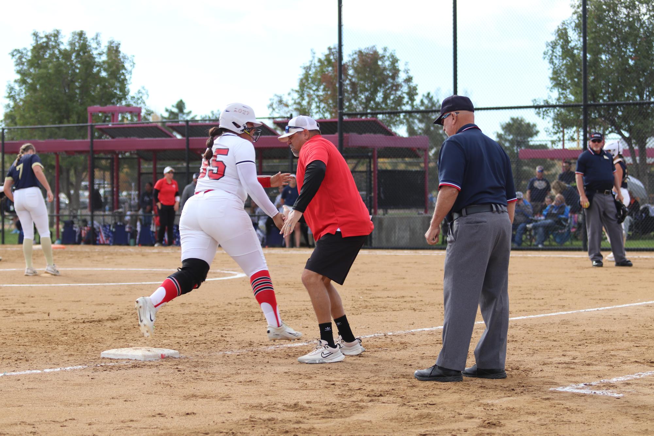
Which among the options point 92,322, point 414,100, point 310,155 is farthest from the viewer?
point 414,100

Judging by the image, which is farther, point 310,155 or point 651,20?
point 651,20

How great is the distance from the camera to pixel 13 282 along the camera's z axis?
11.6 meters

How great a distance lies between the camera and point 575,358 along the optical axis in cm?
578

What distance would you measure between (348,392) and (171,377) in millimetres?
1290

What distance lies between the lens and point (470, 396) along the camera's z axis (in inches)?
183

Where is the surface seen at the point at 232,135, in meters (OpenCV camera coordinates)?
(-0.79, -0.69, 6.43)

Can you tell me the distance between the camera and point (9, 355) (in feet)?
20.0

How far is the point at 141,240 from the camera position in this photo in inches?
853

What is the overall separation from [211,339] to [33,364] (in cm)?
164

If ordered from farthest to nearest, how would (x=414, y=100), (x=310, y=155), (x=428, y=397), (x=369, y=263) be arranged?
1. (x=414, y=100)
2. (x=369, y=263)
3. (x=310, y=155)
4. (x=428, y=397)

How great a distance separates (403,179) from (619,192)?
10.2 meters

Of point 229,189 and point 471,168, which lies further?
point 229,189

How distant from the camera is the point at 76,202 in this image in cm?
3034

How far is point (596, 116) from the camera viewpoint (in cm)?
1862

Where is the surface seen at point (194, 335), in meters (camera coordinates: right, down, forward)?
(-1.22, 1.09, 7.04)

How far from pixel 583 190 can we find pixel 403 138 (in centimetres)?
1006

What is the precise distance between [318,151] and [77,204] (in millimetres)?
25935

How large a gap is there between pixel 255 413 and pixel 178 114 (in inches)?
2611

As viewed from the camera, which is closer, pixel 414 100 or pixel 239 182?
pixel 239 182

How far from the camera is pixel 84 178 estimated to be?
1337 inches

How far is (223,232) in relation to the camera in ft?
20.4

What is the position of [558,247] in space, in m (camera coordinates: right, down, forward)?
(5.44, 0.70, 17.98)
